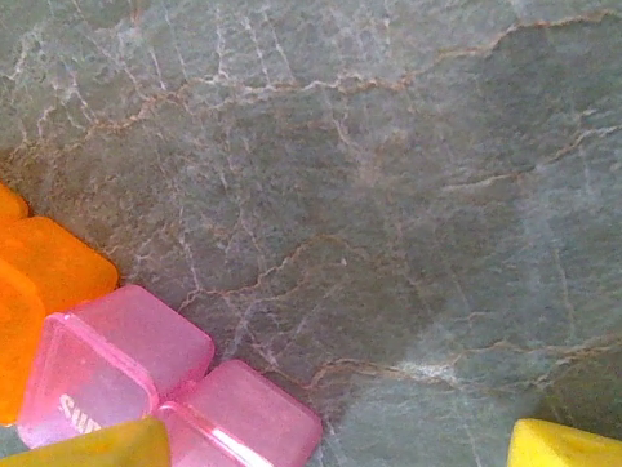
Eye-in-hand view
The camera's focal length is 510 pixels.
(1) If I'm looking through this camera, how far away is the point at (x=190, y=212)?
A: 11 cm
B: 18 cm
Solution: A
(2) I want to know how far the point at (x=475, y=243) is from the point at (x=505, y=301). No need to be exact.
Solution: 1 cm
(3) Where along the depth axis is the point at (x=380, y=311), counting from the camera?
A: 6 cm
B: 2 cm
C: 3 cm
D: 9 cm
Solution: D
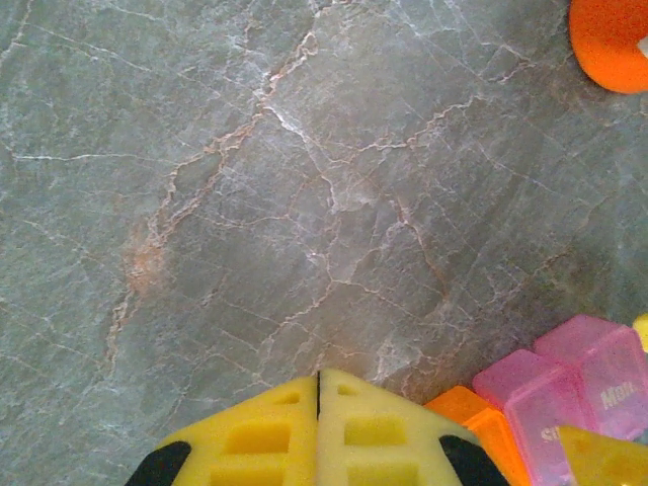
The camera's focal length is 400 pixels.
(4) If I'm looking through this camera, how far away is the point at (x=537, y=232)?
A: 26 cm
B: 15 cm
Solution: B
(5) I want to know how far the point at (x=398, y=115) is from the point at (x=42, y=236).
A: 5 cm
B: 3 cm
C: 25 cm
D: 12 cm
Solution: D
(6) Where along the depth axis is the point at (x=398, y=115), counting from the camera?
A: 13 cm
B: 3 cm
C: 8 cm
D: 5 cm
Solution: A
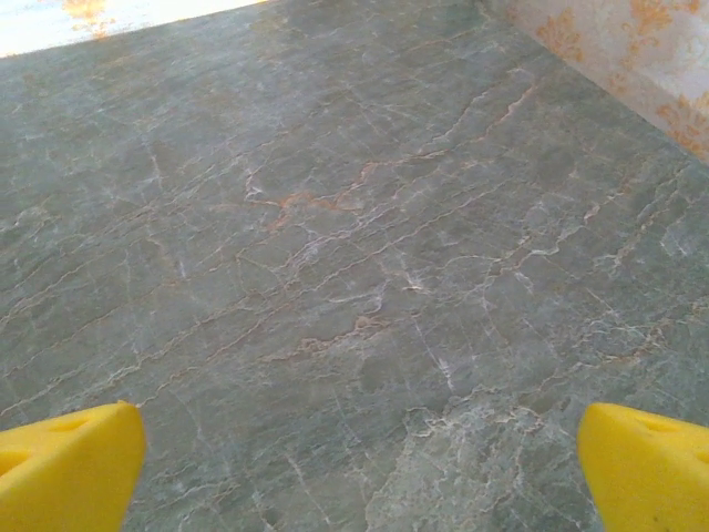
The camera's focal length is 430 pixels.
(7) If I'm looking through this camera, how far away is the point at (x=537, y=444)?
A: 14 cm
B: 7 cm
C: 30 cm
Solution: A
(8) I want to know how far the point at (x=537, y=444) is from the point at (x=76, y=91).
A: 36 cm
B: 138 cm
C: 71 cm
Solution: A
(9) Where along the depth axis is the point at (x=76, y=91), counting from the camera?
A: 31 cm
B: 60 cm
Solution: A
